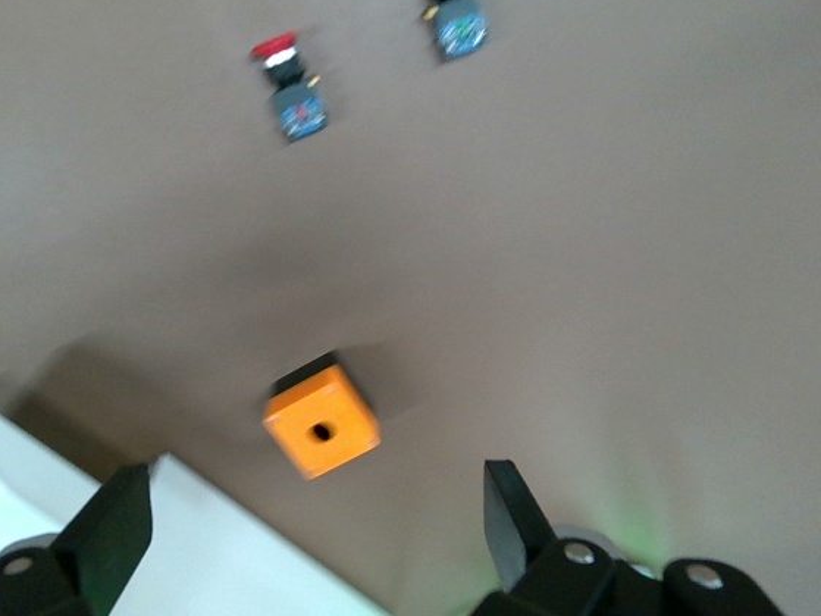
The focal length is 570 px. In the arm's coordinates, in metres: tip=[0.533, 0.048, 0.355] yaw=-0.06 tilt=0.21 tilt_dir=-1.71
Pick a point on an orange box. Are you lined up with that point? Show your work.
Orange box: at (319, 418)
Where the gripper would land: (343, 204)
Offset right in the picture ≈ -0.024 m
Offset up in the picture ≈ -0.182 m
Picture right, in the arm's axes = (cos(yaw), sin(yaw)) = (cos(-0.06), sin(-0.06)) = (0.998, -0.060)
Picture up, in the arm's axes = (-sin(yaw), cos(yaw)) = (0.060, 0.998)
Move = offset right * picture right + offset up * picture up = -0.024 * (0.998, -0.060) + (-0.182) * (0.060, 0.998) = (-0.035, -0.180) m
Target = tip + move = (0.533, 0.048) + (-0.035, -0.180) = (0.498, -0.132) m
Length of the move = sqrt((-0.035)^2 + (-0.180)^2) = 0.183 m
Lined up (within 0.02 m)? 0.183 >= 0.02, so no
